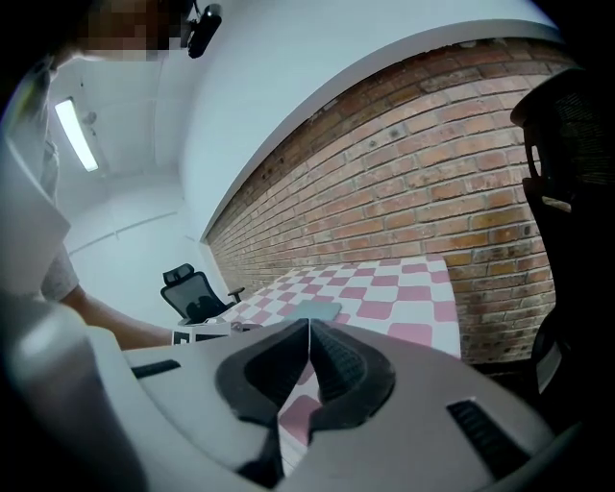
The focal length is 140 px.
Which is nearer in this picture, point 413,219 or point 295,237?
point 413,219

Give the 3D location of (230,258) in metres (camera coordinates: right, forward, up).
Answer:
(-1.050, 1.797, -0.145)

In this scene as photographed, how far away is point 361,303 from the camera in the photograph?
367mm

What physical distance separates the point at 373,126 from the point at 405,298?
56.8cm

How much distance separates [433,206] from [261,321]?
69.2 centimetres

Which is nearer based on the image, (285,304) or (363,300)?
(363,300)

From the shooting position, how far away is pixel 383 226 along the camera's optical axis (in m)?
0.520

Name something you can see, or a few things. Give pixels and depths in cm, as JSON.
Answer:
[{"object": "notebook", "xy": [311, 311], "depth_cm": 39.5}]

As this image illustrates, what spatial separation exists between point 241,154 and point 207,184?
0.790 m

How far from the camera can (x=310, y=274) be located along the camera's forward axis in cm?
72.8

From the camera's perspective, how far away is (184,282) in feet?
4.012

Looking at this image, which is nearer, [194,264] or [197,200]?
[197,200]

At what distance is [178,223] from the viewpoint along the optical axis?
7.109 ft

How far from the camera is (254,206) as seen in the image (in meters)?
1.023

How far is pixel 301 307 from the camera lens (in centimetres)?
43.4

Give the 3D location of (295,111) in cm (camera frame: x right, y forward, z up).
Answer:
(-5.1, 43.5, 51.6)

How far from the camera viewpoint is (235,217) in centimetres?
128.9

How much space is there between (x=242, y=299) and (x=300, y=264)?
169.8cm
